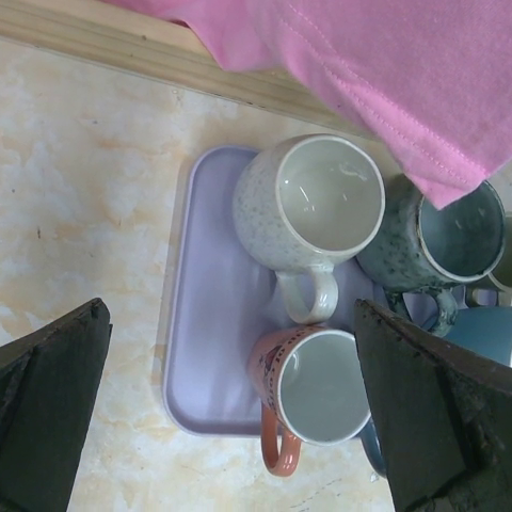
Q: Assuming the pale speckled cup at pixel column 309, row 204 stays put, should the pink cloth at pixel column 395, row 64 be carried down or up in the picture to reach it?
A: down
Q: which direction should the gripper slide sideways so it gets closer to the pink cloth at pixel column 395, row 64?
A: right
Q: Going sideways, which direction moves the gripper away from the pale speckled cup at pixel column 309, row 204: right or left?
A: left
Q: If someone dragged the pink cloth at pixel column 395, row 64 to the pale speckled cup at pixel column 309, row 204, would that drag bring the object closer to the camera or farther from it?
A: farther
